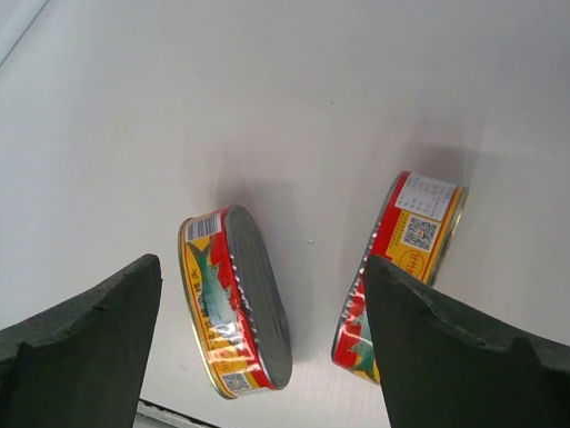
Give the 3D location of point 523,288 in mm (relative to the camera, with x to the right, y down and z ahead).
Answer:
(166, 52, 307)

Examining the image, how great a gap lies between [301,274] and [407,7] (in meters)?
0.225

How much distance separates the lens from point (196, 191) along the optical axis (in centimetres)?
39.5

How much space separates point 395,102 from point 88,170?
0.307 m

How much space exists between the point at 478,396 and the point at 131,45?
0.444 metres

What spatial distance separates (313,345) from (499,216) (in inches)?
6.76

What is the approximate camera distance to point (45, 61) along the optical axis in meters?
0.459

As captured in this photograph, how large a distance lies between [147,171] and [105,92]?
0.322 feet

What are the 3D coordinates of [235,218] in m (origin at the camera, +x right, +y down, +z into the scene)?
(-0.038, 0.003, 0.330)

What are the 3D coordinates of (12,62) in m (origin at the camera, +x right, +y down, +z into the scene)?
(-0.309, -0.172, 0.475)

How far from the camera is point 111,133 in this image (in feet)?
1.405

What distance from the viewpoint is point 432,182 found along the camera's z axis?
281 millimetres

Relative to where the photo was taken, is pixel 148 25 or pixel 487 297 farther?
pixel 148 25

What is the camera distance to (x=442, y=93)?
0.327 m

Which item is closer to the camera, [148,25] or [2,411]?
[2,411]

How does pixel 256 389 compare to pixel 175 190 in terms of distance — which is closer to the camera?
pixel 256 389

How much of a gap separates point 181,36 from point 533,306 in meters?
0.368

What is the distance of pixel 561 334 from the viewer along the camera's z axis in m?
0.299

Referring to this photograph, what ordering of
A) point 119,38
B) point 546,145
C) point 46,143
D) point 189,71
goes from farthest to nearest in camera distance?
point 46,143
point 119,38
point 189,71
point 546,145

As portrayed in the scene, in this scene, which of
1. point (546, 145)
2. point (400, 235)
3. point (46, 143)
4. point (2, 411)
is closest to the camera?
point (2, 411)

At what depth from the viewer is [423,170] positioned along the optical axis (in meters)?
0.331

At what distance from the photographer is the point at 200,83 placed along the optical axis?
396mm

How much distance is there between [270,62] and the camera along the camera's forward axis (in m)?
0.373
